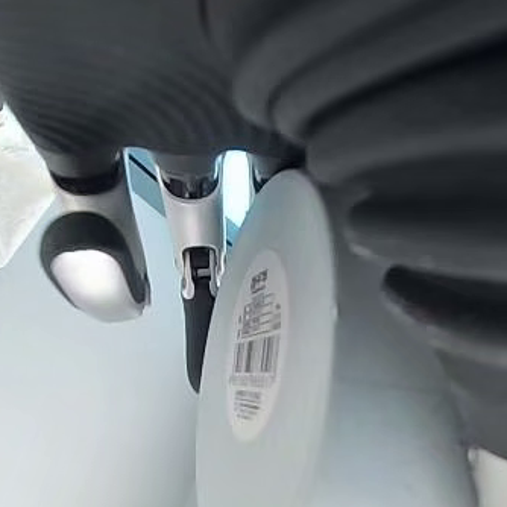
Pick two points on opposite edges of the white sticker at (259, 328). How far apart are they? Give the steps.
True span ≈ 3.9 cm
Endpoints: (245, 441), (270, 251)
Span in pixels = √((270 − 245)² + (441 − 251)²) = 192 px
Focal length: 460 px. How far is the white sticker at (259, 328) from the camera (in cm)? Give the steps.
Depth = focal length × true span ÷ span in pixels = 460 × 3.9 ÷ 192 = 9.3 cm
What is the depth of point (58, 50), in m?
0.065
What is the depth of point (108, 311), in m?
0.132
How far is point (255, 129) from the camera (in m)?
0.077
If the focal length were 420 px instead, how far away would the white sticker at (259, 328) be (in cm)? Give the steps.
Depth = focal length × true span ÷ span in pixels = 420 × 3.9 ÷ 192 = 8.5 cm
